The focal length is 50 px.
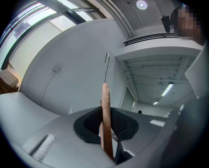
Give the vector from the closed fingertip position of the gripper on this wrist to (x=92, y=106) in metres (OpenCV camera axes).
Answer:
(-0.244, 0.400, 0.792)

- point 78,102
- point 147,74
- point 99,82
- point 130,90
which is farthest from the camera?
point 130,90

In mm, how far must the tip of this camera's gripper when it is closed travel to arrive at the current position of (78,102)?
780

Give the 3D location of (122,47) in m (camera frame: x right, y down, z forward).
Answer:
(0.570, -1.112, 1.320)

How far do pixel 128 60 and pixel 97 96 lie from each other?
1529mm

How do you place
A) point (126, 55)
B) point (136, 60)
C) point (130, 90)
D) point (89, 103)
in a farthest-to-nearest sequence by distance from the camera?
point (130, 90)
point (136, 60)
point (126, 55)
point (89, 103)

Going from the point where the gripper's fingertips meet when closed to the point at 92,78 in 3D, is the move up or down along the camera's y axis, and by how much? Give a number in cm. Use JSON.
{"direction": "up", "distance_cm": 14.6}

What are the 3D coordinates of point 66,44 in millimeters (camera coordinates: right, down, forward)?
(-574, -593, 519)

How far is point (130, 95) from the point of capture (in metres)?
3.232

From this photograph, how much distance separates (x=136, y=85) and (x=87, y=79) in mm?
2819

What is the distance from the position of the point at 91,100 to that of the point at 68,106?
1.341ft

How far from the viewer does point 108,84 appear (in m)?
1.222

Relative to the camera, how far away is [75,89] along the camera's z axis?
684 millimetres

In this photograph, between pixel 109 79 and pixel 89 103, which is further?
pixel 109 79

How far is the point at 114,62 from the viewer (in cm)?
136.3

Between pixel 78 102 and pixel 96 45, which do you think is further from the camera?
pixel 96 45

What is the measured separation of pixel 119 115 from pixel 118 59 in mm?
1603

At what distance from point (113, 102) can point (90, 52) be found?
139.4cm

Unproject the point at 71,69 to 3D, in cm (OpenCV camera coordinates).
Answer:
(-48.0, -19.5, 63.9)

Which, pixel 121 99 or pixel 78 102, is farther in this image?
pixel 121 99

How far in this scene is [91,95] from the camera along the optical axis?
89.1cm

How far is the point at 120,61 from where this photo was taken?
1507mm

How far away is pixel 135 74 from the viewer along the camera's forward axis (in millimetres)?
1936

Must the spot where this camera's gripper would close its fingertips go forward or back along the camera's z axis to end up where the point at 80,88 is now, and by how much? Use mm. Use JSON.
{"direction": "forward", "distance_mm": 631}

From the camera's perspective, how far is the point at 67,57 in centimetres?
56.9

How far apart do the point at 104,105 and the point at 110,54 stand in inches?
55.24

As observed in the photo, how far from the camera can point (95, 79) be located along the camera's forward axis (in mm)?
941
